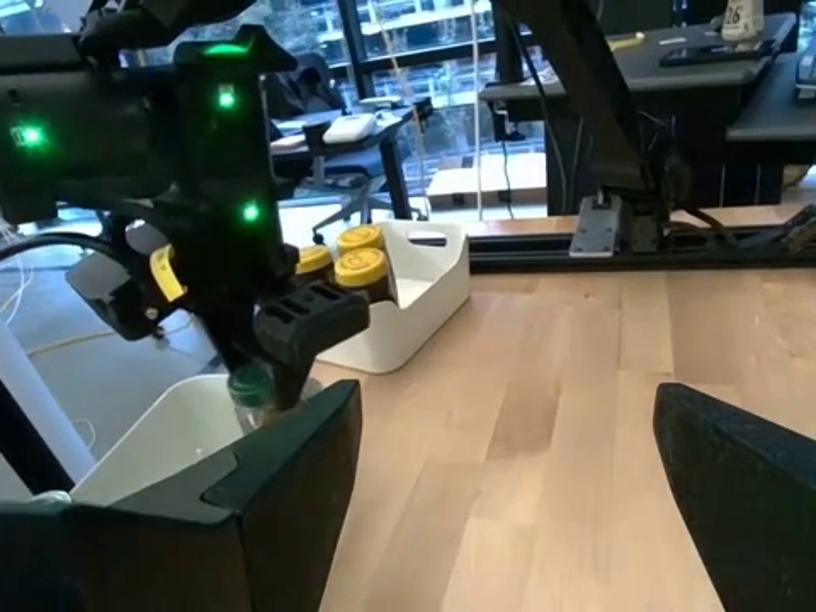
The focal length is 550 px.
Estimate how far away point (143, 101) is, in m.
0.251
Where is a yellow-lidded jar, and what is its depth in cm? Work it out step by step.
Position in the image: (361, 264)
Edge pixels: (335, 275), (390, 275)
Span in the image = 390 - 335 = 55 px
Physical span: about 4.9 cm
Distance = focal length * physical span / span in the image = 550 * 4.9 / 55 = 49.0 cm
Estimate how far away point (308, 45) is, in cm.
338.1
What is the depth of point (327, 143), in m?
1.941
